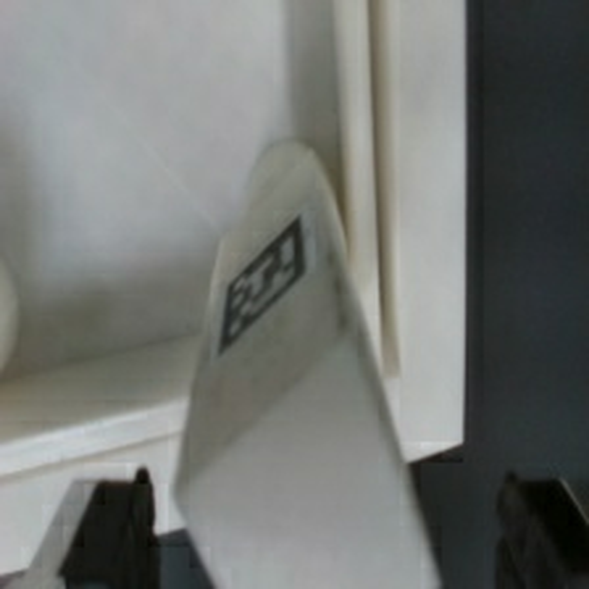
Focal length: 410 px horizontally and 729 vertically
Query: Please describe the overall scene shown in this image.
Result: A long, pale object bearing a printed marker extends from the bottom of the view towards a light-coloured, box-like structure with raised edges. Dark gripper parts are visible at the lower left and lower right, and a plain dark area occupies the right side. The image is somewhat blurry.
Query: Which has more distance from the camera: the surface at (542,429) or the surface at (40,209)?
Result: surface at (542,429)
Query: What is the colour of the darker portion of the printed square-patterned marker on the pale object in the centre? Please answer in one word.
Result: Black
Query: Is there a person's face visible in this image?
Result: No, there is not.
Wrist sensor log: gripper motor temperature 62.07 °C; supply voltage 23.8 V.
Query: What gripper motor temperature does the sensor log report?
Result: 62.07 °C
